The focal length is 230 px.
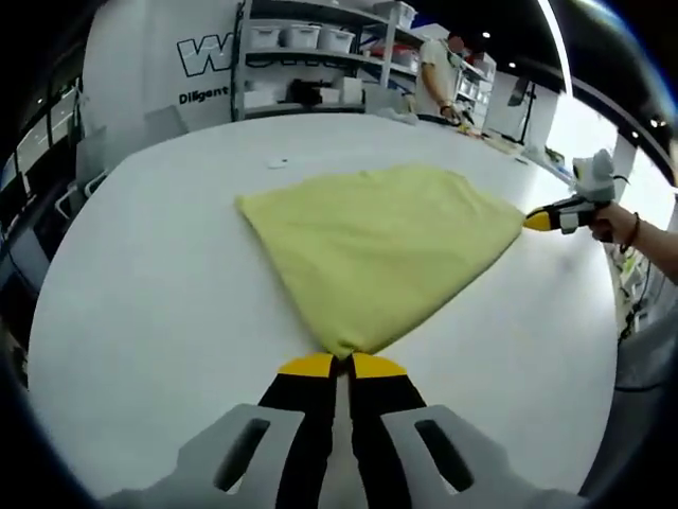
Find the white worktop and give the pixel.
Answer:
(148, 276)

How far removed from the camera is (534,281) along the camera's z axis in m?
0.185

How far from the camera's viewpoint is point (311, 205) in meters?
0.237

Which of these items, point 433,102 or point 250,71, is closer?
point 433,102

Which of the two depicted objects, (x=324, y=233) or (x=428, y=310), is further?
(x=324, y=233)

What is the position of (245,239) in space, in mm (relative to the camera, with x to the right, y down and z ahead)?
(-91, -14, 192)

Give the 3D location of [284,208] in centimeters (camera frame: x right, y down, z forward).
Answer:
(-6.3, -4.8, 22.8)

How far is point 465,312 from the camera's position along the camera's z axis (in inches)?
6.01

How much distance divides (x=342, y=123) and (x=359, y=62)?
7.808ft

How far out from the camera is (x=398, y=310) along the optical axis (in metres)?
0.145

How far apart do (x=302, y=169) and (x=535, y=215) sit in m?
0.370

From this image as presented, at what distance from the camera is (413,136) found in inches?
25.90

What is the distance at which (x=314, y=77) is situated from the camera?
6.736 ft

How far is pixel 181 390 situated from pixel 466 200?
36.6 centimetres

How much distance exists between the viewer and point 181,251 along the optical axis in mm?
171

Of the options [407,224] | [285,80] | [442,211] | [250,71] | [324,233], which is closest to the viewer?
[324,233]

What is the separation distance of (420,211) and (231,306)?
218 millimetres

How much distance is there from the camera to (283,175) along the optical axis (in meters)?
0.301
